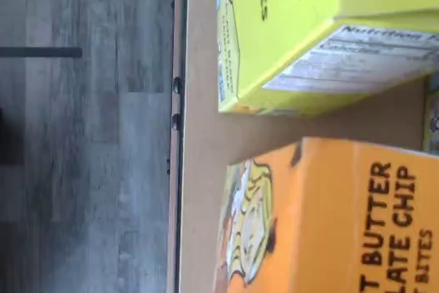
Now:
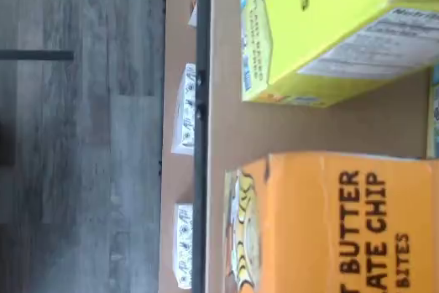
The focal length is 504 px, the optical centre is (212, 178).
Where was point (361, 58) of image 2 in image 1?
[326, 74]
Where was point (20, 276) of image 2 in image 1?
[29, 274]
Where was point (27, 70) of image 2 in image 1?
[35, 67]
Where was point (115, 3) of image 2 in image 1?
out of view
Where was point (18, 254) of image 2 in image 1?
[28, 253]
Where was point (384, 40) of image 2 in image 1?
[344, 57]
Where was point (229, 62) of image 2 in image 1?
[205, 70]
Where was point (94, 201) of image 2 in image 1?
[103, 199]
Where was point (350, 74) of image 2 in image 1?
[322, 89]
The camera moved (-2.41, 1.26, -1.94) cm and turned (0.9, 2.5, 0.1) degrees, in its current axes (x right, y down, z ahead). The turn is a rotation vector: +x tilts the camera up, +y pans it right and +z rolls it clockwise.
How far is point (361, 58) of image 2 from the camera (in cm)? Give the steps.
In image 1: (326, 74)
Lens distortion: small
Without the rotation = (326, 74) rotated by (-0.9, -2.5, -0.1) degrees = (303, 83)
Disparity in x = 303 − 361 = -58 px
Pixels from centre = 303 − 212 = 91 px
Depth = (focal length × move right − pixels from centre × move ahead) ÷ disparity = (504 × (-2.41) − 91 × (-1.94)) ÷ (-58) = (-1214.64 − (-176.54)) ÷ (-58) = -1038.1 ÷ (-58) = 17.9 cm
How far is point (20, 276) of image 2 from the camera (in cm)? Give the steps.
In image 1: (29, 274)
Lens distortion: small
Without the rotation = (29, 274) rotated by (-0.9, -2.5, -0.1) degrees = (3, 284)
Disparity in x = 3 − 20 = -17 px
Pixels from centre = 3 − 212 = -209 px
Depth = (focal length × move right − pixels from centre × move ahead) ÷ disparity = (504 × (-2.41) − (-209) × (-1.94)) ÷ (-17) = (-1214.64 − 405.46) ÷ (-17) = -1620.1 ÷ (-17) = 95.3 cm
